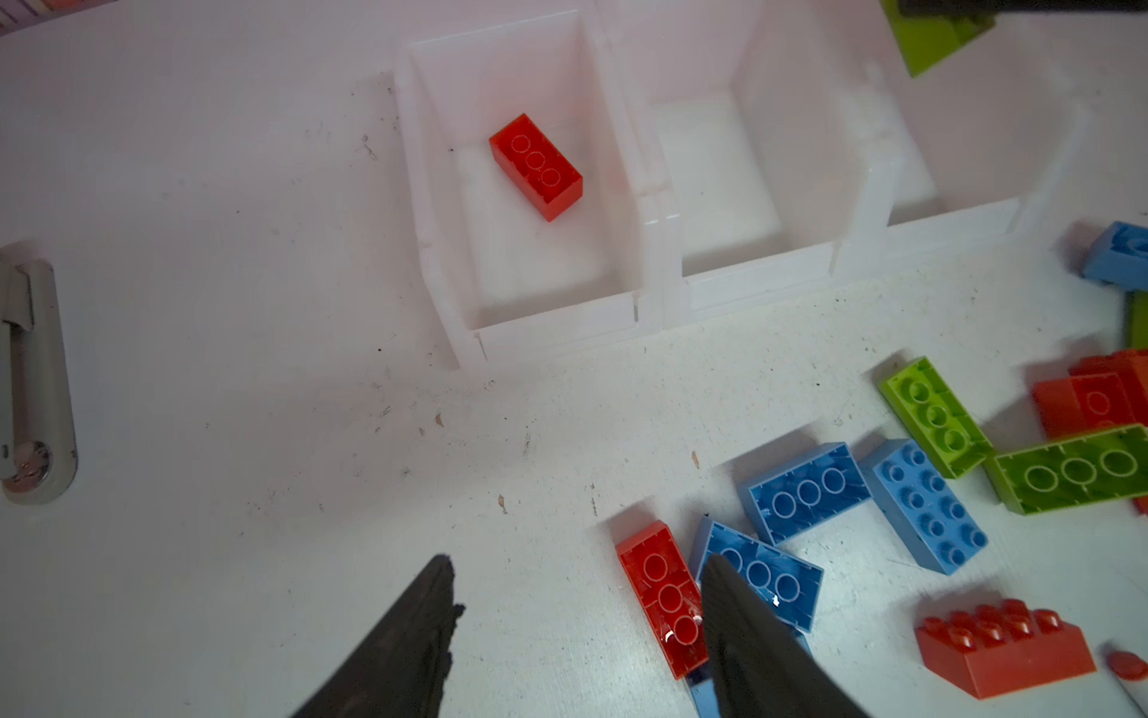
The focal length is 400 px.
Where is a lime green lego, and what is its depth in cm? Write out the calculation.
Position in the image: (934, 417)
Edge pixels: (912, 436), (959, 401)
Size in the image = √((959 - 912)² + (436 - 401)²) = 59 px
Actual size ≈ 3.7 cm
Distance from the camera = focal length × actual size / size in the image = 400 × 3.7 / 59 = 25.1 cm
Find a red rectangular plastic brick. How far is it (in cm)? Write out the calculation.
Position in the image: (528, 158)
Edge pixels: (503, 128), (570, 205)
Size in the image = √((570 - 503)² + (205 - 128)²) = 102 px
Actual size ≈ 6.9 cm
Distance from the camera = focal length × actual size / size in the image = 400 × 6.9 / 102 = 27.1 cm
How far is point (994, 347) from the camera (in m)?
0.269
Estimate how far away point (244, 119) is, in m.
0.310
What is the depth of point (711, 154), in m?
0.296
